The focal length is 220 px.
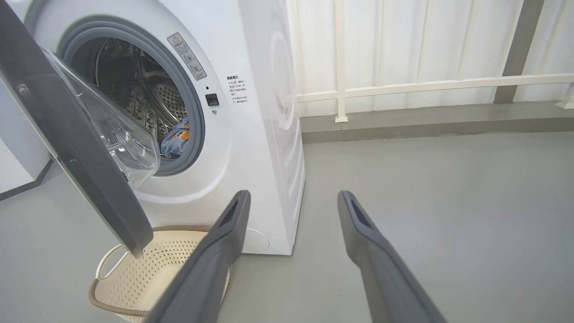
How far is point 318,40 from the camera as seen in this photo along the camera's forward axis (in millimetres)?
1060

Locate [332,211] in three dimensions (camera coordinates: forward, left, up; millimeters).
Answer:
(739, -153, -170)

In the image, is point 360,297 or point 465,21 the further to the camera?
point 465,21

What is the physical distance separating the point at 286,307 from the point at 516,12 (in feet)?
4.91

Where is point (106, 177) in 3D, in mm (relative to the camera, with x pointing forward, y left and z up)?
(231, 194, -18)

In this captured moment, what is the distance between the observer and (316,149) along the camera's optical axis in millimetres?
1171

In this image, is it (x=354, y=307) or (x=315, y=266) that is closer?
(x=354, y=307)

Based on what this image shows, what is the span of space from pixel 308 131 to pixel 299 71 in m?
0.32

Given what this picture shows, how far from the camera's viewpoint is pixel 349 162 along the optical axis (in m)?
1.00

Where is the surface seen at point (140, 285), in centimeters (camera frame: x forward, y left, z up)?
(57.7, 39.5, -33.7)

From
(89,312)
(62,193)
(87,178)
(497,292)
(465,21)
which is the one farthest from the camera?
(62,193)

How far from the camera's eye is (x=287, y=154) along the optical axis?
583 mm

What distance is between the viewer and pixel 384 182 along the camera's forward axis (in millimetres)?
837

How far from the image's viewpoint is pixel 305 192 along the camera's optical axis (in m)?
0.85

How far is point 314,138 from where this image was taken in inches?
46.53

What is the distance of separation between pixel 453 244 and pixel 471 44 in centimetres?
99.4

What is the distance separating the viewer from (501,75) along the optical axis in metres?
1.04

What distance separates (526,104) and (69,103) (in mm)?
1740

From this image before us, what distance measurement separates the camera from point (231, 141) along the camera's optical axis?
43.1 cm

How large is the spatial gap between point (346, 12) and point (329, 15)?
8.3cm

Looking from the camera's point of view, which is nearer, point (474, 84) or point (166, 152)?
point (166, 152)

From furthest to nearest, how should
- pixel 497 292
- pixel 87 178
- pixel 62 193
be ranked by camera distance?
pixel 62 193 → pixel 497 292 → pixel 87 178

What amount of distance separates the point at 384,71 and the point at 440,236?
846mm
